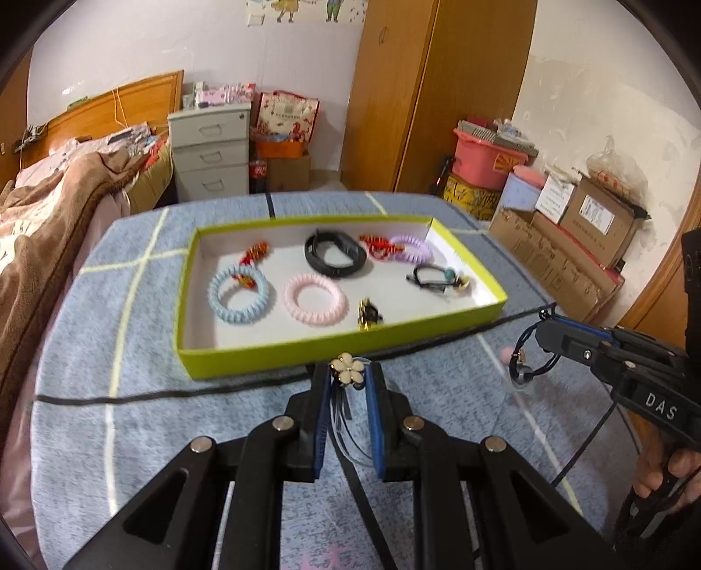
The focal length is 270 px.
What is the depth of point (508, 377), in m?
0.201
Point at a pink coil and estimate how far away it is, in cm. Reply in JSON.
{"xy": [310, 279], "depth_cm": 23.8}
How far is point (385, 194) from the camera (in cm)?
42.2
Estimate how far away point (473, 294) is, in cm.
26.9
